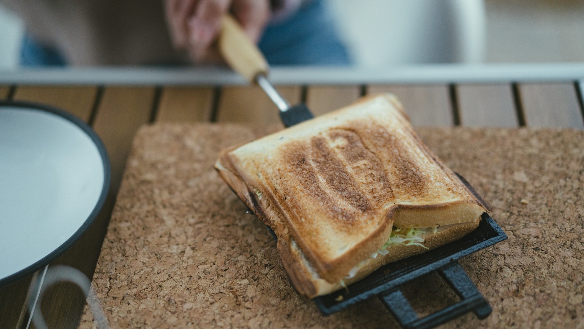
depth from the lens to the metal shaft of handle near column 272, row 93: ~17.3 in
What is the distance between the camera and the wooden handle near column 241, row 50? ~18.2 in
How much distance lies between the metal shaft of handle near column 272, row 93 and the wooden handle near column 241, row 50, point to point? ~1.9 in
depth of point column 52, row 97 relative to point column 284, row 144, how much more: ~4.4 in
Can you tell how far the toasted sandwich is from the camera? ~13.8 in
